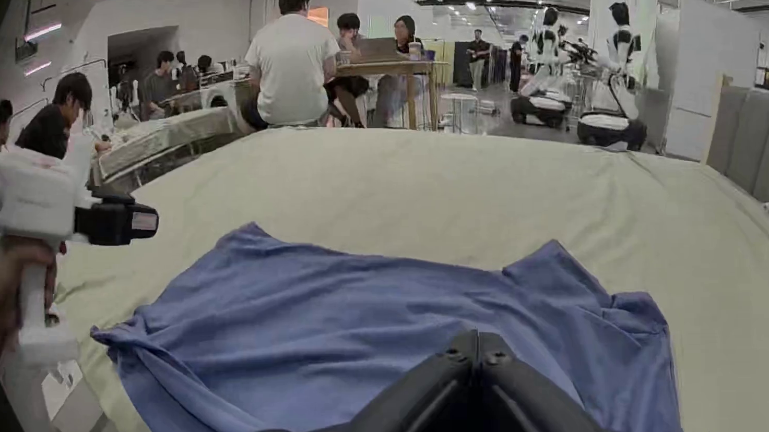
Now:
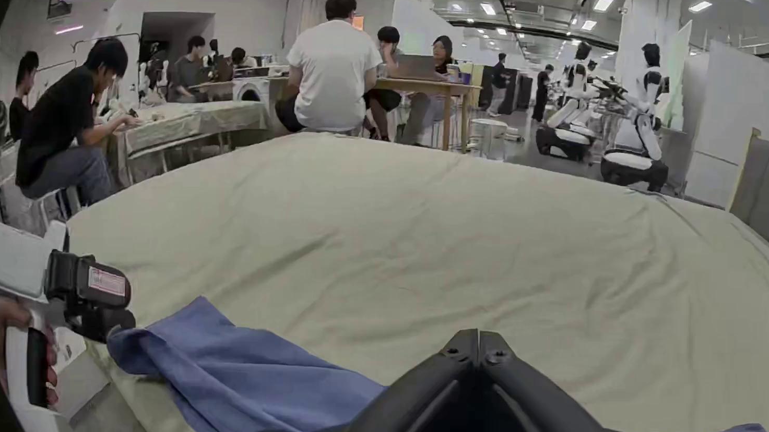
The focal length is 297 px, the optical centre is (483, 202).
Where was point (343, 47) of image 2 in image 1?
[299, 39]
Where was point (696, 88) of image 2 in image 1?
[669, 45]
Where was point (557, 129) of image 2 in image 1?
[532, 97]
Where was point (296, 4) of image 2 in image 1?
[259, 4]
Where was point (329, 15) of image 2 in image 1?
[282, 10]
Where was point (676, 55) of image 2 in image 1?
[647, 13]
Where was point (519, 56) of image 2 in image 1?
[492, 29]
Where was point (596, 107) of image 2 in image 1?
[571, 72]
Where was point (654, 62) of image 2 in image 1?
[624, 21]
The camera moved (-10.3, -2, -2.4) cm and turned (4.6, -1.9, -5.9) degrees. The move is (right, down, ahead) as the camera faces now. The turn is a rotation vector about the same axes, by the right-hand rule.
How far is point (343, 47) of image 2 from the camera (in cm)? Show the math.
Same point in image 1: (299, 39)
Lens distortion: too large to triangulate
Depth ≈ 141.3 cm
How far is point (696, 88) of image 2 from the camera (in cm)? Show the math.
Same point in image 1: (669, 45)
Lens distortion: too large to triangulate
Depth ≈ 258.7 cm
